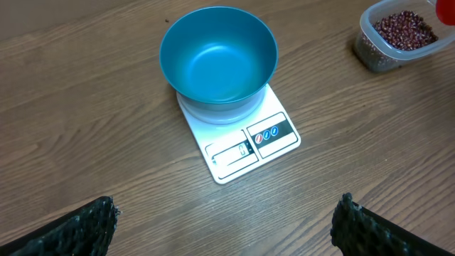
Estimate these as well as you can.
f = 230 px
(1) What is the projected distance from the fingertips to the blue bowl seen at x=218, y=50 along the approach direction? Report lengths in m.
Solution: 0.345 m
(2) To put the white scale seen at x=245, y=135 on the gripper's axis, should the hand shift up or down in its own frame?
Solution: down
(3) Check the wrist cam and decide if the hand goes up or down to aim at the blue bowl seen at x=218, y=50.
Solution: up
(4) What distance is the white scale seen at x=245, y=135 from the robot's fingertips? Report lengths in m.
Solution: 0.273 m
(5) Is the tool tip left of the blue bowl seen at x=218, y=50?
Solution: no
